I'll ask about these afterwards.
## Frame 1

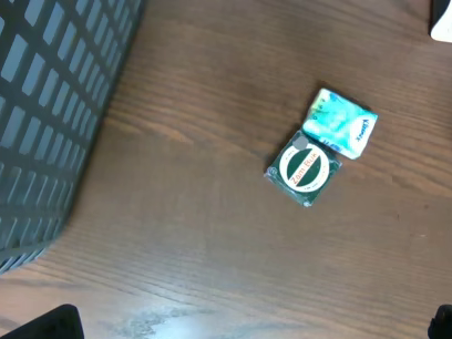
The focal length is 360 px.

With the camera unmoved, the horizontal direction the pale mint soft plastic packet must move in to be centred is left.
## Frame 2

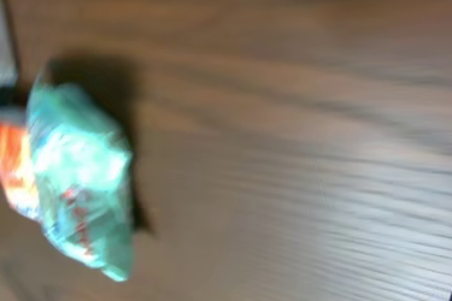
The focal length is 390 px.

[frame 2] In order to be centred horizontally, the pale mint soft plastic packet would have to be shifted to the right.
